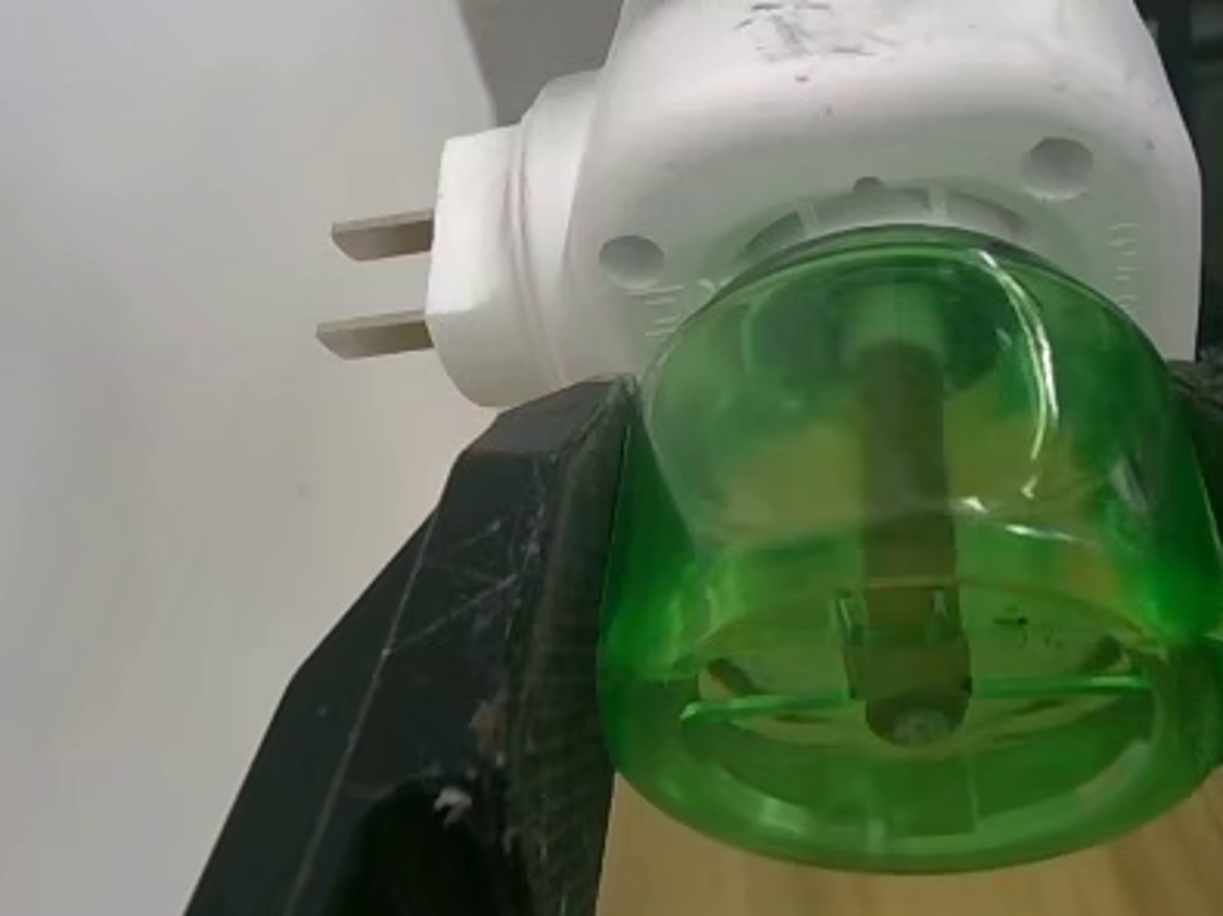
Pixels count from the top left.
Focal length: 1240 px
the green bottle at [923, 628] width, estimated (m): 0.039
viewer distance to the green bottle at [923, 628] (m): 0.075
